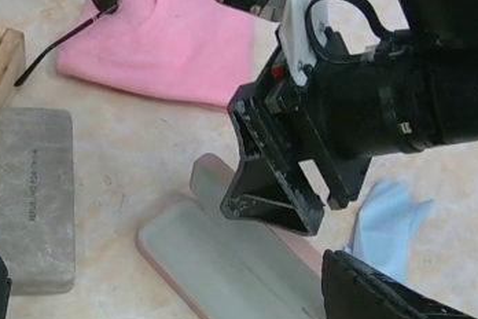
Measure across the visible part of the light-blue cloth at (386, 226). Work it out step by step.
Physical span ~ 5.3 cm
Edge pixels: (358, 216), (410, 236)
Span in the image = sqrt((410 - 358)**2 + (236 - 216)**2) = 56 px
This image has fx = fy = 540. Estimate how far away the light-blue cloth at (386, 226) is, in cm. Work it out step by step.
Distance from the camera = focal length * physical span / span in the image = 540 * 5.3 / 56 = 51.1 cm
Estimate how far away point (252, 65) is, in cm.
58.5
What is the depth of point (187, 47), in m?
0.555
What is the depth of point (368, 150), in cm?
29.1
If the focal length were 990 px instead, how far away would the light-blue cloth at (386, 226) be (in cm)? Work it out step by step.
Distance from the camera = focal length * physical span / span in the image = 990 * 5.3 / 56 = 93.7 cm
